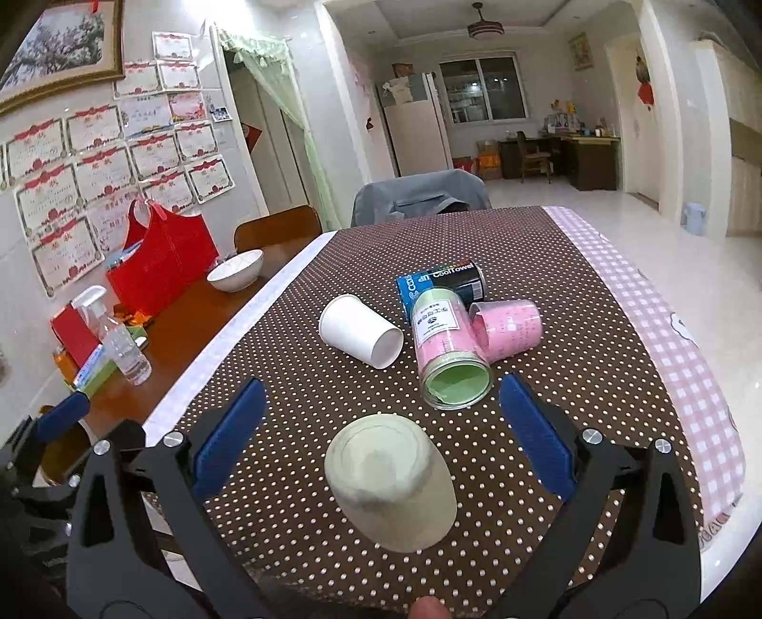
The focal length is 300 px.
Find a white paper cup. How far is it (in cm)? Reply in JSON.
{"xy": [357, 337], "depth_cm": 32.5}
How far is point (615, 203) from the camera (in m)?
2.43
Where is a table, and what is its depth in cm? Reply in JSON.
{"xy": [500, 228], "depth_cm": 62.1}
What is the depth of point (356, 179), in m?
2.36
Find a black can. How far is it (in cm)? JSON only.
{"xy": [445, 284], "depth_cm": 36.4}
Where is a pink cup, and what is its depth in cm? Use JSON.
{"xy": [507, 328], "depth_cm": 27.5}
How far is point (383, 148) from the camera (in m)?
3.10
